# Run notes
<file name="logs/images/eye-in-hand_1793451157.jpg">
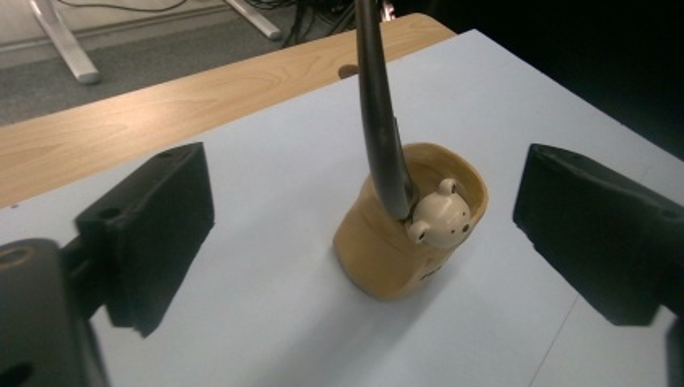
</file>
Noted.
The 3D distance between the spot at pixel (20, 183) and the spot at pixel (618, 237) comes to 342 millimeters.
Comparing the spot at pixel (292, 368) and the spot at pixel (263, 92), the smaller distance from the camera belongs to the spot at pixel (292, 368).
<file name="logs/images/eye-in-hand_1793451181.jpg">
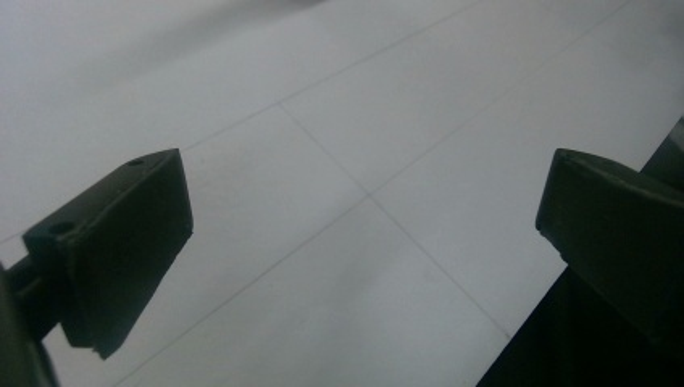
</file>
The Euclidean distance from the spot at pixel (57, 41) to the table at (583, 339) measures 382 millimeters.
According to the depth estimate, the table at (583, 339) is 185 millimeters from the camera.
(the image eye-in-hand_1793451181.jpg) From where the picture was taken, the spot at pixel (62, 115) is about 214 millimeters away.
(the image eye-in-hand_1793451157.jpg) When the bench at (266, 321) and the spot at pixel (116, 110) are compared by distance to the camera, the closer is the bench at (266, 321).
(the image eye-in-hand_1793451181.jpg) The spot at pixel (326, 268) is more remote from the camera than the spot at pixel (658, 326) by 126 millimeters.
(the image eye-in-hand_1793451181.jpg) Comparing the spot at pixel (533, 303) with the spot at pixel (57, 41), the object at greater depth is the spot at pixel (57, 41).
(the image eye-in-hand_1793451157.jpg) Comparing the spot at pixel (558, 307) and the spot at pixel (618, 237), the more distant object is the spot at pixel (558, 307).
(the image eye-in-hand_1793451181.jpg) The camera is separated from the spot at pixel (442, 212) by 215 millimeters.
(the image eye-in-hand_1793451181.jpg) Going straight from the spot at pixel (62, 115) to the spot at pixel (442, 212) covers 242 millimeters.
